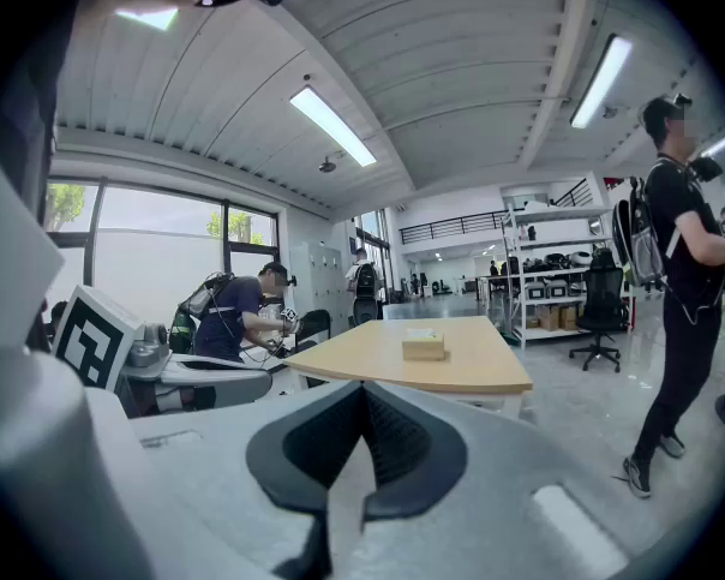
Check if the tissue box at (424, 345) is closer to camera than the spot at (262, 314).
yep

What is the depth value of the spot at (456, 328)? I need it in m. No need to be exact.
approximately 1.04 m

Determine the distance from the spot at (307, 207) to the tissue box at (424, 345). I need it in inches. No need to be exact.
approximately 124 in

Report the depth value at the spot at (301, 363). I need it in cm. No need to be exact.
approximately 77 cm

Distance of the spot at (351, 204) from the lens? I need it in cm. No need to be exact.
approximately 337 cm

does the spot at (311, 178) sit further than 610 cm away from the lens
nope

